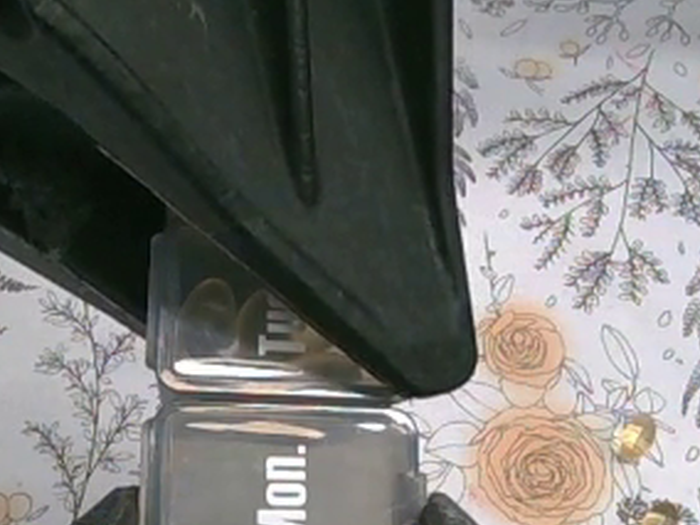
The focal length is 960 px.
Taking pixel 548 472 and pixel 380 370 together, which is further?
pixel 548 472

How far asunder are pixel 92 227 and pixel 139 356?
0.495ft

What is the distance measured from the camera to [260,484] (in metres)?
0.131

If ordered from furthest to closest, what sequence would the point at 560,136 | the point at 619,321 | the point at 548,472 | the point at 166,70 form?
the point at 560,136 → the point at 619,321 → the point at 548,472 → the point at 166,70

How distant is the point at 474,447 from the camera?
291mm

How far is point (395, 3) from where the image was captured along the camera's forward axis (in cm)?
13.9

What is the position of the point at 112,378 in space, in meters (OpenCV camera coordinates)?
(-0.076, 0.037, 0.301)

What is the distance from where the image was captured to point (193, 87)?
0.398ft

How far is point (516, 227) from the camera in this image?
13.29 inches

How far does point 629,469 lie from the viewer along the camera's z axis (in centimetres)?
28.9

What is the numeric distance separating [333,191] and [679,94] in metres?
0.280

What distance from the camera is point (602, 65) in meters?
0.382

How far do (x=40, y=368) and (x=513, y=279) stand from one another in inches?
6.21

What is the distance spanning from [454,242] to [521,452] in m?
0.168

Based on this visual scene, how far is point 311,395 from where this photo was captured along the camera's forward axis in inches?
5.40

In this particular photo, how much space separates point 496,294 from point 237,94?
210 millimetres

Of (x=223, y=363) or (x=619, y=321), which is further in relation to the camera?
(x=619, y=321)

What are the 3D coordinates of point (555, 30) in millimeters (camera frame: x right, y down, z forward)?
(79, -88, 391)

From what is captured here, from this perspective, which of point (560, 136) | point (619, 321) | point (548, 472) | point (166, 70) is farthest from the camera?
point (560, 136)

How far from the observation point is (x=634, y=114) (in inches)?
14.48

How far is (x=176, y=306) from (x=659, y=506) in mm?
195

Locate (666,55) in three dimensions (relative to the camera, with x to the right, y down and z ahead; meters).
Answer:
(0.120, -0.077, 0.385)
